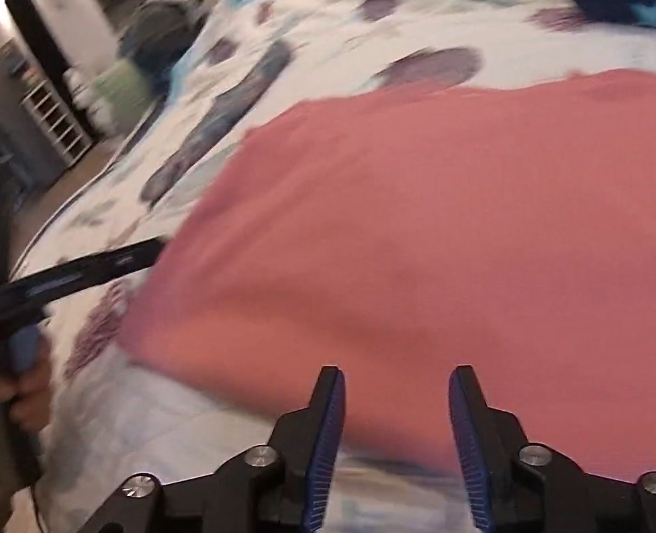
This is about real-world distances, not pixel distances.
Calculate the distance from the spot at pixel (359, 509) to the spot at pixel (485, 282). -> 110 mm
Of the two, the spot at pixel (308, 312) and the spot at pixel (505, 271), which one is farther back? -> the spot at pixel (308, 312)
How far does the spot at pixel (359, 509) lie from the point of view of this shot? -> 137 mm
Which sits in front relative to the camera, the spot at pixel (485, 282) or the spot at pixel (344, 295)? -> the spot at pixel (485, 282)
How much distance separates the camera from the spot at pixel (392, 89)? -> 337 mm
